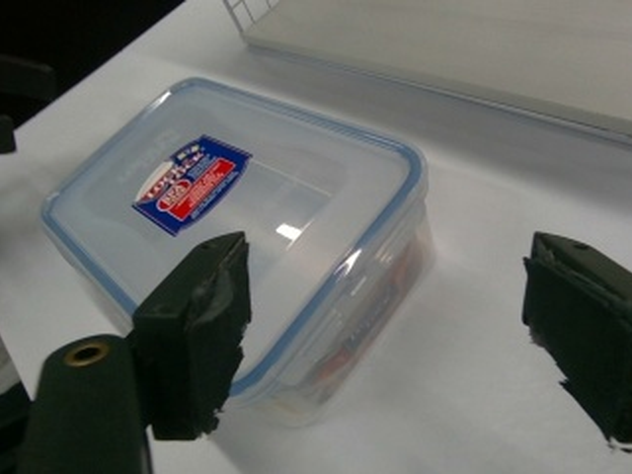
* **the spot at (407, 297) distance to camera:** 21.6 centimetres.
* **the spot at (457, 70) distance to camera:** 26.9 centimetres.
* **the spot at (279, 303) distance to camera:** 15.2 centimetres.
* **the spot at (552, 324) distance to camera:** 8.6 centimetres.
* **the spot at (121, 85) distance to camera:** 45.7 centimetres.
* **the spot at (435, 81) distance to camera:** 27.8 centimetres.
